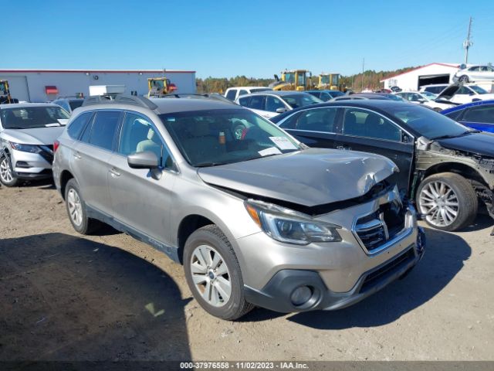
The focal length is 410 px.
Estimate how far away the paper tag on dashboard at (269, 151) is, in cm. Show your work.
Edge pixels: (258, 153), (279, 150)
True size ≈ 21.5 cm
Size in the image = √((279 − 258)² + (153 − 150)²) = 21 px
Distance from the camera = focal length × true size ÷ size in the image = 410 × 21.5 ÷ 21 = 419.8 cm
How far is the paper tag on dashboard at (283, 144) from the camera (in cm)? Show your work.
Edge pixels: (269, 137), (297, 148)
True size ≈ 32.2 cm
Size in the image = √((297 − 269)² + (148 − 137)²) = 30 px
Distance from the camera = focal length × true size ÷ size in the image = 410 × 32.2 ÷ 30 = 440.1 cm
